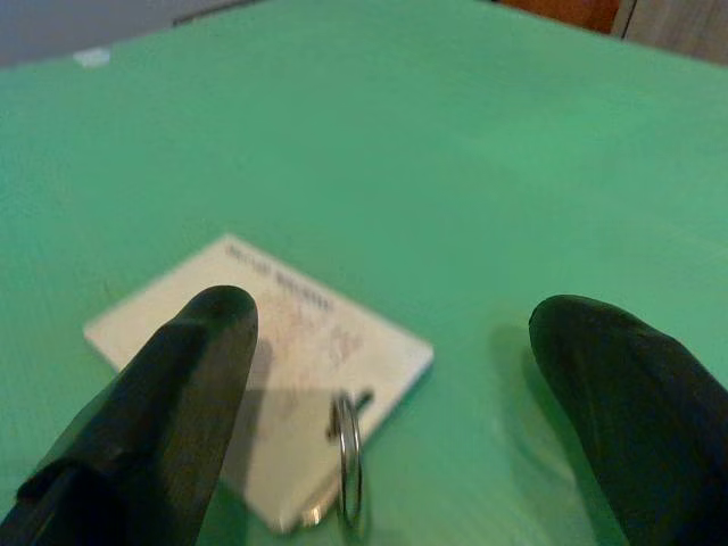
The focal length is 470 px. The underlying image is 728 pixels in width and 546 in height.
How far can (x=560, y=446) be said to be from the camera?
0.346ft

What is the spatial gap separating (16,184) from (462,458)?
0.21 metres

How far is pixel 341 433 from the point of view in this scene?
9.8 centimetres

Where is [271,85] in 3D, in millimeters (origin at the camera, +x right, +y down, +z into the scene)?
(-53, -101, 247)

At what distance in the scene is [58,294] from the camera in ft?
0.48

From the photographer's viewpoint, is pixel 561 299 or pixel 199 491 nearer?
pixel 199 491

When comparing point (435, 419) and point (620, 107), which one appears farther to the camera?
point (620, 107)

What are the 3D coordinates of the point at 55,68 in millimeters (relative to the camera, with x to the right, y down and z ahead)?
(-192, -125, 280)

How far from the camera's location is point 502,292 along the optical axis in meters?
0.14

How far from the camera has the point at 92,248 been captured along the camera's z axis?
16.1 centimetres

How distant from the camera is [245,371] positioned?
0.300 ft

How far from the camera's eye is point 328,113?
0.22 meters

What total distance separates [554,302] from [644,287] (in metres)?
0.07

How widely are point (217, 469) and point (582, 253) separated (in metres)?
0.13

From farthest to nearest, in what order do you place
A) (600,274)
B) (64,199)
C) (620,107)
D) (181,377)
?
(620,107) > (64,199) > (600,274) > (181,377)

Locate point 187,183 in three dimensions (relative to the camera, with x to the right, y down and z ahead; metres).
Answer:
(-0.074, -0.036, 0.187)

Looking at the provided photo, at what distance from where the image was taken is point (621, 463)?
2.78 inches

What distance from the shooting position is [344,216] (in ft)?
0.55

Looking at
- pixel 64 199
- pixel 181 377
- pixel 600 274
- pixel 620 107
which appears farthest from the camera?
pixel 620 107

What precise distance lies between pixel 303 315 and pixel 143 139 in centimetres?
14.4

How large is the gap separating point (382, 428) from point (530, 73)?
21.4 cm

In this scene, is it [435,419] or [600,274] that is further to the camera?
[600,274]

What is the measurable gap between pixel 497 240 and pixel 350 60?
0.16 metres
